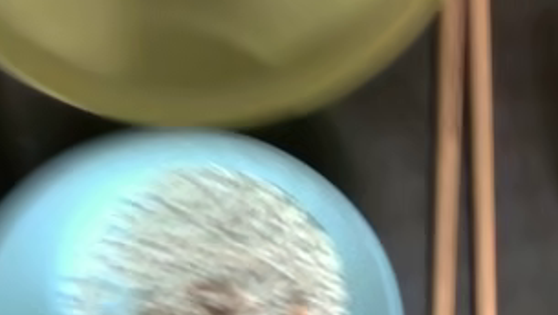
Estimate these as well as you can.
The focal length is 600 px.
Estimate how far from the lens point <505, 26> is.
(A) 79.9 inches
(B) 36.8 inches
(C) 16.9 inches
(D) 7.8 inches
(D) 7.8 inches
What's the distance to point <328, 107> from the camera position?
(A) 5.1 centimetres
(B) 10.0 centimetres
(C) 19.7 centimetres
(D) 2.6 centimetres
(C) 19.7 centimetres
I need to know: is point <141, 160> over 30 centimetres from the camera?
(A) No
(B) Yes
(A) No
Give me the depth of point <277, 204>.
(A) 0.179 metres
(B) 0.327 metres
(A) 0.179 metres
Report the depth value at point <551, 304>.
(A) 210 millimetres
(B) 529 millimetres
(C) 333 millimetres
(A) 210 millimetres
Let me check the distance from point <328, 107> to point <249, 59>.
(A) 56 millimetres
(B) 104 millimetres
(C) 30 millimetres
(C) 30 millimetres
